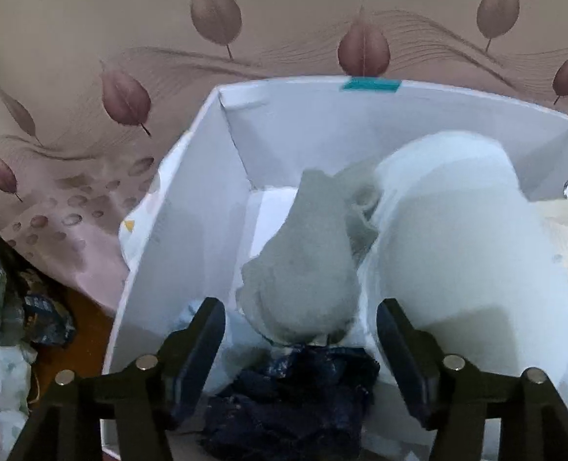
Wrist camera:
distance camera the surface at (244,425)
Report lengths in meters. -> 0.11 meters.
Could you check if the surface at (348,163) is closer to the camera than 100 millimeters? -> No.
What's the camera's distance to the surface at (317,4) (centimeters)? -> 22 centimeters.
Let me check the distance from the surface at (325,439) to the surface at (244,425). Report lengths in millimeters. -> 34 millimeters.
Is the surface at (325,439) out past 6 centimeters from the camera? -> Yes.
